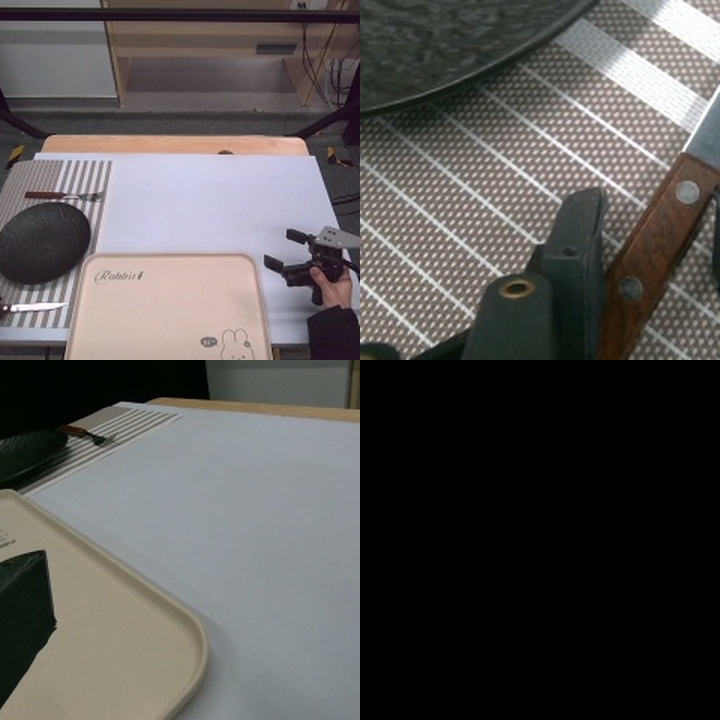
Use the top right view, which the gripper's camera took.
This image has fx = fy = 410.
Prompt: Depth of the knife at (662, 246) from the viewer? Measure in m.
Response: ~0.093 m

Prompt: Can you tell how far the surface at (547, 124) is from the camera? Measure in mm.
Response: ~124 mm

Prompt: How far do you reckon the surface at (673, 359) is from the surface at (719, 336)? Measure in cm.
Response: ~1.4 cm

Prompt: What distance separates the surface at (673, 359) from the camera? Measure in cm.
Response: ~10.3 cm

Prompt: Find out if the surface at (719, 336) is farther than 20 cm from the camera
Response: No

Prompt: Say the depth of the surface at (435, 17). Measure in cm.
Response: ~12.0 cm

